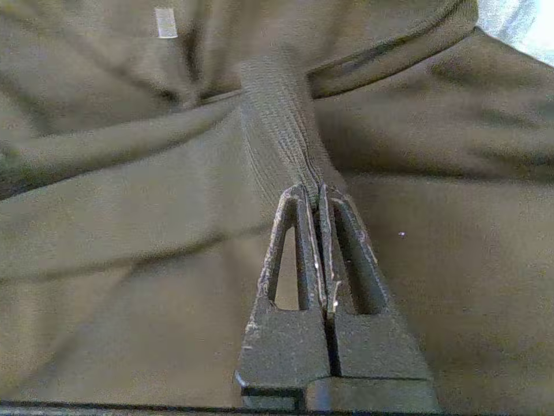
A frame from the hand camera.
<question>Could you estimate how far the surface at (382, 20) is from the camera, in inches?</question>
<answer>approximately 7in</answer>
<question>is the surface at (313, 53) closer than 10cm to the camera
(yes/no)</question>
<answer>no</answer>
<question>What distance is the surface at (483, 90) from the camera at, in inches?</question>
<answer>approximately 6in</answer>
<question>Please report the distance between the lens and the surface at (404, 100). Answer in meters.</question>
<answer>approximately 0.17m</answer>
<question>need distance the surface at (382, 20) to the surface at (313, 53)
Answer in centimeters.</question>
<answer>approximately 4cm</answer>
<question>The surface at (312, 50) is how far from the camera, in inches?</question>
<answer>approximately 7in</answer>
